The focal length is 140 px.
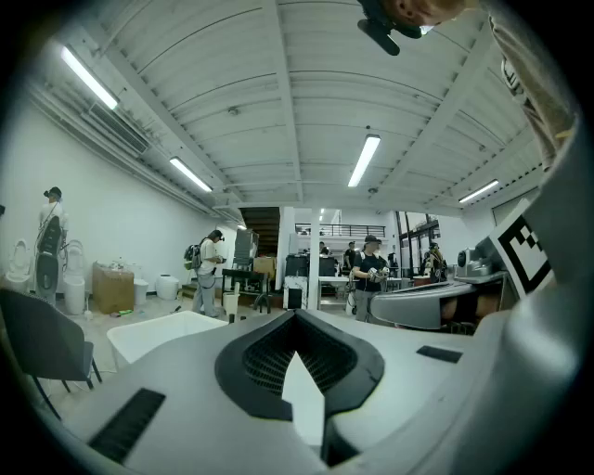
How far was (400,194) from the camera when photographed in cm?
314.8

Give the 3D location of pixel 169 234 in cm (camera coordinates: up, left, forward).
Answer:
(11.5, 332.4, 288.8)

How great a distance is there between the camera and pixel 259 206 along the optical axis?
3809 millimetres

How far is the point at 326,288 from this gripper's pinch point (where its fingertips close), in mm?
3657

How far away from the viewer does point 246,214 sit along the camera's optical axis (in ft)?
14.48

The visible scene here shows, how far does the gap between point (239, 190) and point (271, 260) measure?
2027mm

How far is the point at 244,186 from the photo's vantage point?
3244mm

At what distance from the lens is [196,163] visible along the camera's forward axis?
90.34 inches

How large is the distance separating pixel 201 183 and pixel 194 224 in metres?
1.95

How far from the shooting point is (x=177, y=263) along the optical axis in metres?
3.17

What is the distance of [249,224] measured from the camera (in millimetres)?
4700

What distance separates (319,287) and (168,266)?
388.5 cm

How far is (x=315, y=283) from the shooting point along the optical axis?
3.17 m

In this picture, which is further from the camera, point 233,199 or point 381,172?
point 233,199

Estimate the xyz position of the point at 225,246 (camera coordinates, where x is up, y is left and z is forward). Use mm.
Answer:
(-311, 2900, 5309)

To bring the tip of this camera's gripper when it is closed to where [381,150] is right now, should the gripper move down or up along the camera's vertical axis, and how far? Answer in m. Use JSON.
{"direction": "up", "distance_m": 1.526}

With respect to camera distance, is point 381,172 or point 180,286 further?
point 180,286

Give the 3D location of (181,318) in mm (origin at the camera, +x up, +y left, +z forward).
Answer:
(-664, 962, 868)

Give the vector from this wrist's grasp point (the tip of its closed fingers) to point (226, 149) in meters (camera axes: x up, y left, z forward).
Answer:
(1.610, 1.244, 1.949)

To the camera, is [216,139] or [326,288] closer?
[216,139]

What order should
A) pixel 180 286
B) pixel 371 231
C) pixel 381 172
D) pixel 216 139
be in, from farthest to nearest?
1. pixel 371 231
2. pixel 180 286
3. pixel 381 172
4. pixel 216 139

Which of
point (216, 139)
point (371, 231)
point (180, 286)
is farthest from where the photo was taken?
point (371, 231)

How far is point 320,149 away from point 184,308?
400.0 centimetres

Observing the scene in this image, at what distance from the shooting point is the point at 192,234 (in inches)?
146.70

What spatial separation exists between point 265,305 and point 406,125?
438.9 centimetres

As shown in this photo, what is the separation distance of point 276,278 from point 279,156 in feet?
9.39

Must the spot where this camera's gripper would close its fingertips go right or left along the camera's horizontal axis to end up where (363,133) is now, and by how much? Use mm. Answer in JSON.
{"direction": "right", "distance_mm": 948}
